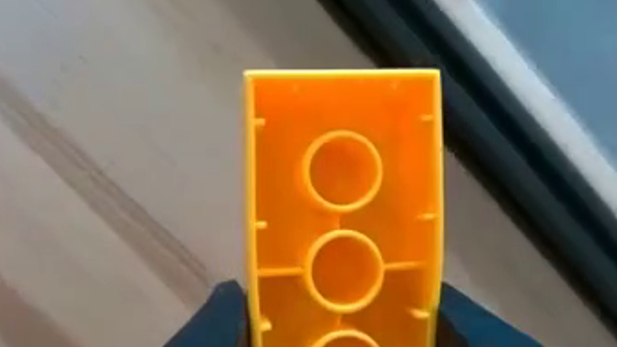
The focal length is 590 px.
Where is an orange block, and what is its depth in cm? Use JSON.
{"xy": [344, 128], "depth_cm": 9.2}
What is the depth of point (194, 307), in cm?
17.9
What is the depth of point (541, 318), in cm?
20.5
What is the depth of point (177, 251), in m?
0.178
